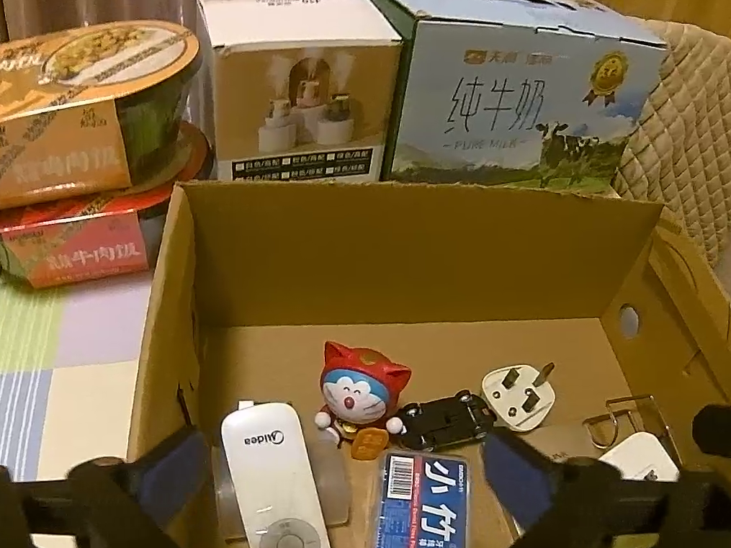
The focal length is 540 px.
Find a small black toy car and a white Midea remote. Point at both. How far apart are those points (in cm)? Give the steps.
Small black toy car: pixel (452, 420), depth ≈ 33.0 cm
White Midea remote: pixel (264, 446), depth ≈ 26.1 cm
Gap across the image ≈ 10.8 cm
Depth gap = 33.0 - 26.1 = 6.9 cm
Distance = sqrt(gap across the image^2 + depth gap^2) = sqrt(10.8^2 + 6.9^2) = 12.8 cm
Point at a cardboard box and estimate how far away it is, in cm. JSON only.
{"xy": [244, 300], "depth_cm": 36.4}
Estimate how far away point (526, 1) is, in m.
0.393
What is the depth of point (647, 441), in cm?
28.5
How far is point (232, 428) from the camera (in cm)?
26.0
